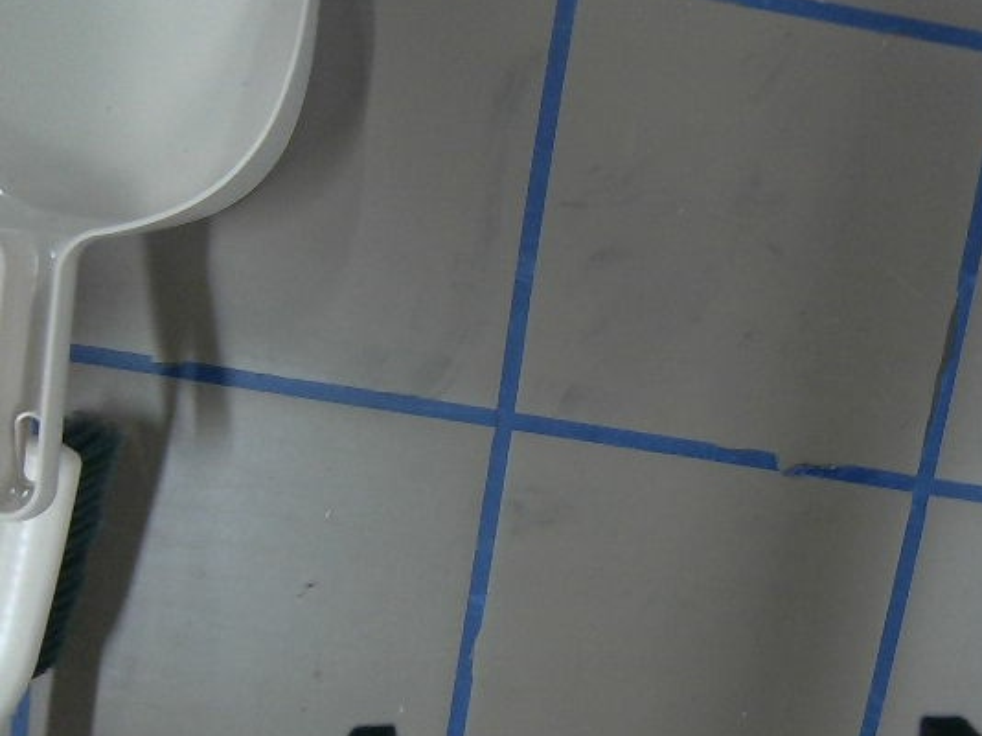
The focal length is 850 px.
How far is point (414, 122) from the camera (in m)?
0.440
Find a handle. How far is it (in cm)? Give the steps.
Pixel: (34, 265)
Opposite edges: (38, 240), (38, 514)
Size in the image = 514 - 240 = 274 px
Physical size ~ 12.3 cm
Distance from the camera = focal length * physical size / size in the image = 850 * 12.3 / 274 = 38.2 cm
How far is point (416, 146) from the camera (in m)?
0.442
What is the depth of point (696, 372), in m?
0.461
